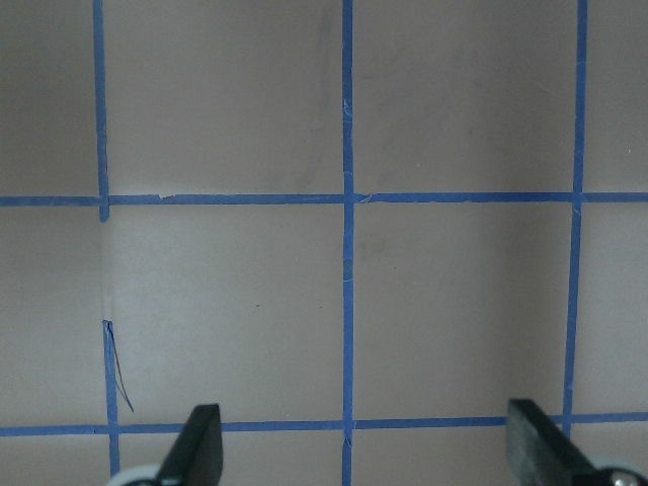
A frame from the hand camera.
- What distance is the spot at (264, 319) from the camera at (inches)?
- Close to 19.2 in.
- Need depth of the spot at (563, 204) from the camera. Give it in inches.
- Approximately 19.2 in.
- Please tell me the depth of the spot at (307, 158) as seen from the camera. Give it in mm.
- I'd say 474 mm.
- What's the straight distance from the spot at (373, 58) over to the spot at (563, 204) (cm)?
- Approximately 24.8 cm.
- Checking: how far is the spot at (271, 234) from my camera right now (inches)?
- It's roughly 18.9 in from the lens.
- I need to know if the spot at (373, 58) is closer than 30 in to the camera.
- yep
